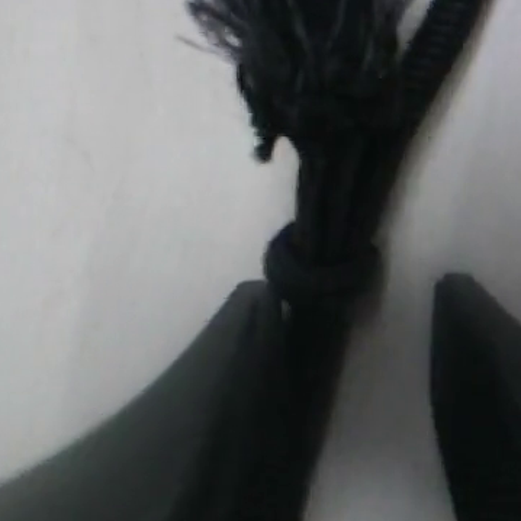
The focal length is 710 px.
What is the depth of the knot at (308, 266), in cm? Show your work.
Actual span ≈ 2.1 cm
Opposite edges: (264, 255), (370, 283)
Span in pixels = √((370 − 264)² + (283 − 255)²) = 110 px
Depth = focal length × actual span / span in pixels = 710 × 2.1 / 110 = 13.6 cm
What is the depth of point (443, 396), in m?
0.111
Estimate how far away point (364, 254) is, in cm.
13.7
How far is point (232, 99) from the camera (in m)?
0.153
